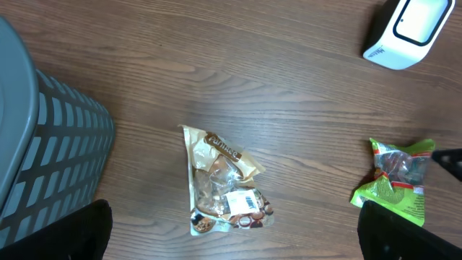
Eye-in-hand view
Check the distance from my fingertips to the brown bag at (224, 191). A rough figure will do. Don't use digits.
three hundred four millimetres
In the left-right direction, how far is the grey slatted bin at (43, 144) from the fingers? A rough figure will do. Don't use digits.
left one hundred fifty-nine millimetres
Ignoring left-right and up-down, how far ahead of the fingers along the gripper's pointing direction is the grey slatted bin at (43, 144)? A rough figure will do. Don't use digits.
one hundred millimetres
